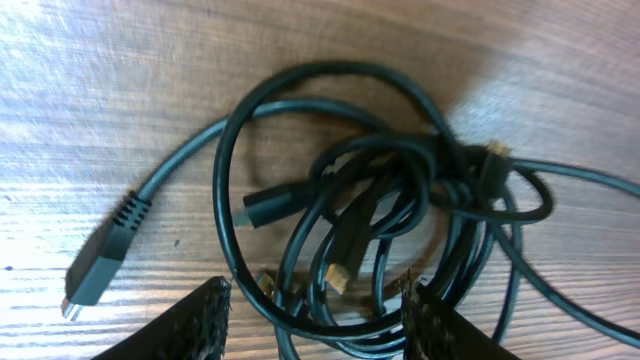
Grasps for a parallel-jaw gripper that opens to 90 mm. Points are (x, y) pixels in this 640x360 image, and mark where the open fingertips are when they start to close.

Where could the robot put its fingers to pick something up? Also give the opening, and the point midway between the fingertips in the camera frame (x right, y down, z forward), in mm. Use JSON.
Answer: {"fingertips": [[52, 239], [145, 276]], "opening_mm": 36, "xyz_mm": [-88, 31, 129]}

